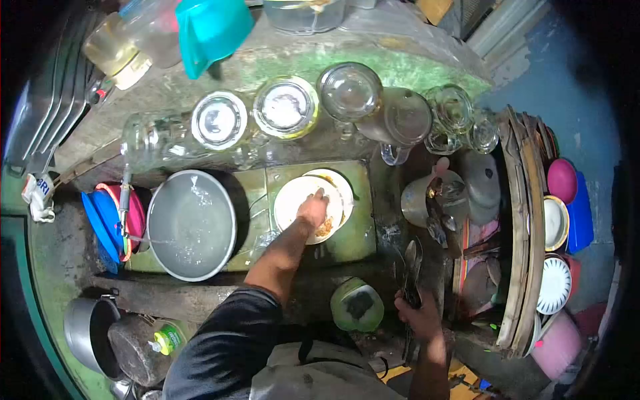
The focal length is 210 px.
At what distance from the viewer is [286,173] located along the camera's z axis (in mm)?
795

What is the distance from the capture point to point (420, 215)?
1.420ft

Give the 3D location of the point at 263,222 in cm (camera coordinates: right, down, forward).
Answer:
(-19.6, 4.5, 77.2)

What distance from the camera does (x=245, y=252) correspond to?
750 millimetres

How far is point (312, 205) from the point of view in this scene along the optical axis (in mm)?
611

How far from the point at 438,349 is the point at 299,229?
1.411 ft

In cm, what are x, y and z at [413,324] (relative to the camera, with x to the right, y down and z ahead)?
(19.1, 21.8, 31.8)

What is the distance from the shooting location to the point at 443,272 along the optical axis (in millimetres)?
550

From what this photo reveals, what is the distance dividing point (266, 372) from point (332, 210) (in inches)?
22.26

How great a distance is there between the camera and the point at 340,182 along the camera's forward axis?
72.7 cm

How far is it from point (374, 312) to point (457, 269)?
0.69 metres

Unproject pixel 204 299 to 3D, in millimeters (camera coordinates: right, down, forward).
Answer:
(-338, 274, 524)

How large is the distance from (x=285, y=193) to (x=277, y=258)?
330 millimetres

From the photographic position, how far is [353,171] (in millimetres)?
804

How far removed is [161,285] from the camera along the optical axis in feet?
1.79

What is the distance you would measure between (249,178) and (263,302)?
1.954 feet

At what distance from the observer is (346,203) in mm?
722
